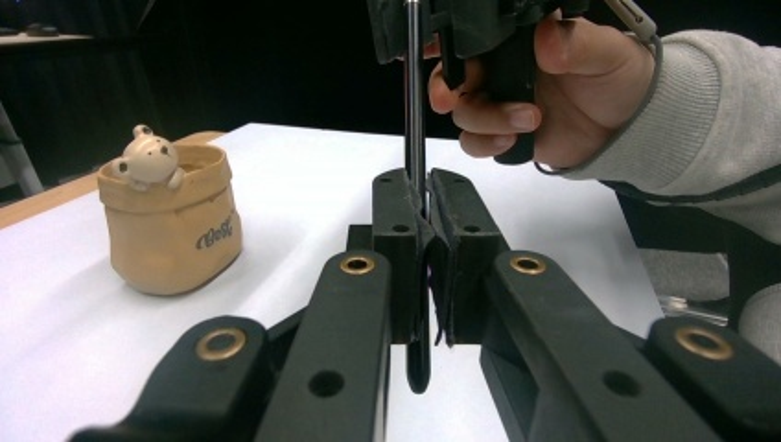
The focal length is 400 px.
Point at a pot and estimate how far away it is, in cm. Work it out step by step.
Position in the image: (170, 221)
Endpoints: (157, 135), (184, 291)
Apparent size = sqrt((184 - 157)^2 + (291 - 135)^2) = 158 px
Physical size ≈ 9.8 cm
Depth = focal length * physical size / apparent size = 400 * 9.8 / 158 = 24.8 cm
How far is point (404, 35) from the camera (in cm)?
12.6
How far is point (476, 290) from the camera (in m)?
0.086
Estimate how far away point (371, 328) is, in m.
0.061
